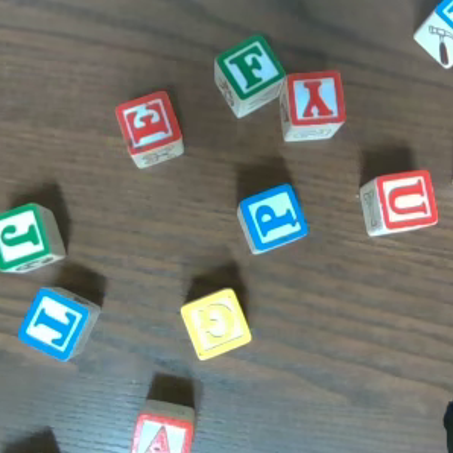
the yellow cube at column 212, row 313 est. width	0.030 meters.
